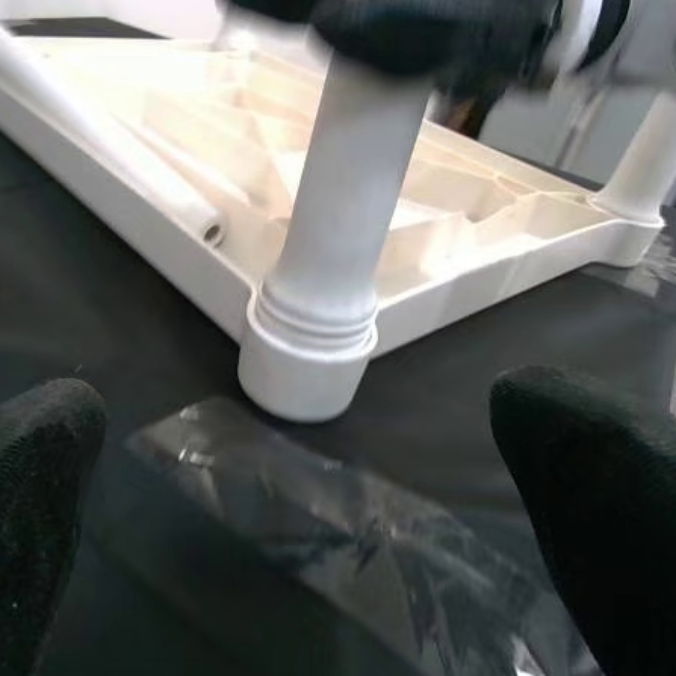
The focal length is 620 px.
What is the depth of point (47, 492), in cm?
7.8
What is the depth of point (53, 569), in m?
0.079
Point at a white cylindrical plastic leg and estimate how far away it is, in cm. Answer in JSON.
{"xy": [309, 336], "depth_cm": 25.2}
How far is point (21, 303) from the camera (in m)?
0.304
